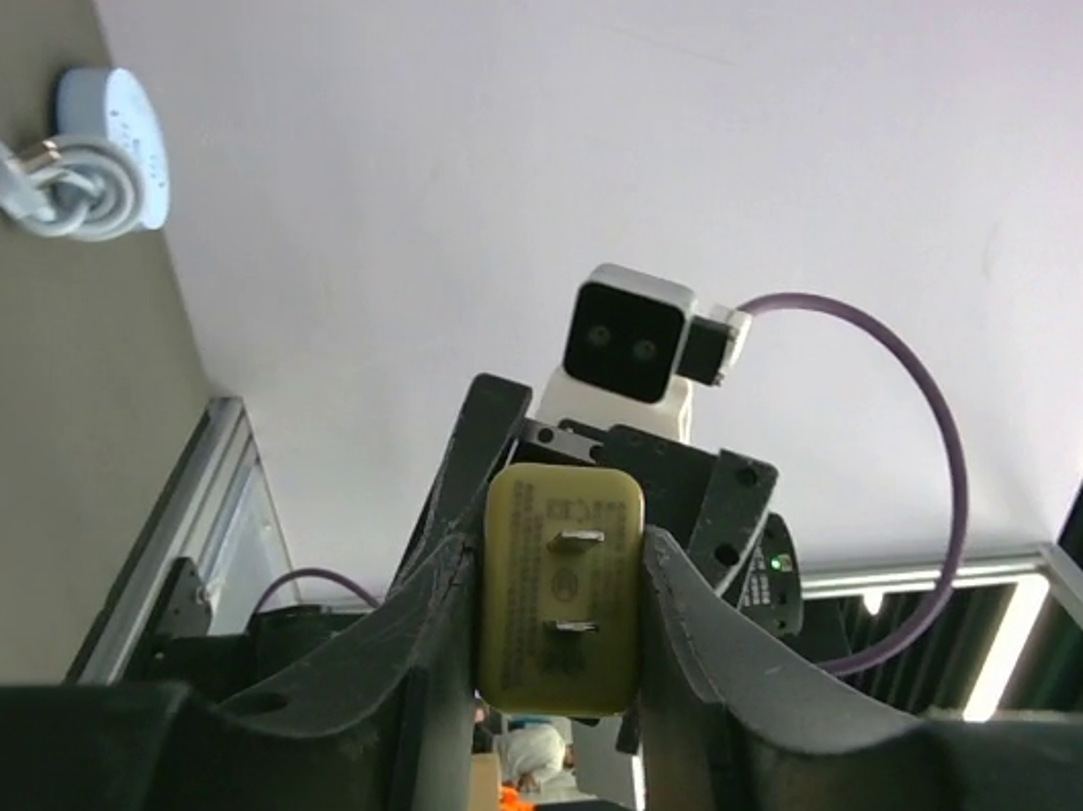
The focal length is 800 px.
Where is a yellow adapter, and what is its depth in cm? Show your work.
Location: (561, 611)
Edges: (555, 714), (567, 465)
Size in the image = √((567 - 555)² + (714 - 465)²) = 249 px
Actual size ≈ 4.1 cm
Depth = focal length · actual size / size in the image = 800 · 4.1 / 249 = 13.2 cm
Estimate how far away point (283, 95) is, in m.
0.629
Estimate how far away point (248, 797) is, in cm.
4.9
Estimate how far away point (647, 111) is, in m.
0.659
